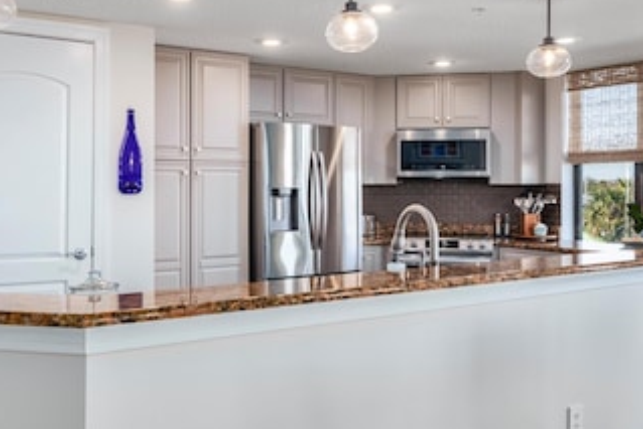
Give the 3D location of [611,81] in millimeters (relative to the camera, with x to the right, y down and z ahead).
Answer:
(2234, -1038, 5614)

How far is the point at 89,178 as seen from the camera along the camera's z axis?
4.03 meters

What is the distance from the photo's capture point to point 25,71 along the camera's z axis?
378 cm

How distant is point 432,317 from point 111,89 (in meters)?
2.59

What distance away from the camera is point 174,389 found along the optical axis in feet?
6.02

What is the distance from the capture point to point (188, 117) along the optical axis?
4718 mm

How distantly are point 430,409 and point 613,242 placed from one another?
402 cm

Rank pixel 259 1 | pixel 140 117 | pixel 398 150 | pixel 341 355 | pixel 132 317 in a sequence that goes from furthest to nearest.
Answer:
pixel 398 150 → pixel 140 117 → pixel 259 1 → pixel 341 355 → pixel 132 317

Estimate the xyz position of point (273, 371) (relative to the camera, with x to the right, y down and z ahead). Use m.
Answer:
(-0.14, 0.44, 2.01)

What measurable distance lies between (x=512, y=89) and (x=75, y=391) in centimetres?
498

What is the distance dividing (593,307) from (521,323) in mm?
439

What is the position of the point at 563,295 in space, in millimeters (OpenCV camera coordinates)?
(906, 299, 2769)

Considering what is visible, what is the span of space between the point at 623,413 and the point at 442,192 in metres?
3.62

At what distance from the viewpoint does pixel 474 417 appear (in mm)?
2513

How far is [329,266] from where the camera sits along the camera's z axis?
5.27m

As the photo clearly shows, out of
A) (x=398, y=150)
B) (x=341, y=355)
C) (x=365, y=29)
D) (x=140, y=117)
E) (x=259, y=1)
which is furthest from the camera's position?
(x=398, y=150)

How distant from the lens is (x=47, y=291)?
389cm

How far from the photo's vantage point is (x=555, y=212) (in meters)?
6.10

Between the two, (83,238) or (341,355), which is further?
(83,238)

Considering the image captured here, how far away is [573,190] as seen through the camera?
607 centimetres

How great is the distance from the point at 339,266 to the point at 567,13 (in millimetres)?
2367

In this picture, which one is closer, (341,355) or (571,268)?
(341,355)

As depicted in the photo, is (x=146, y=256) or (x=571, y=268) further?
(x=146, y=256)
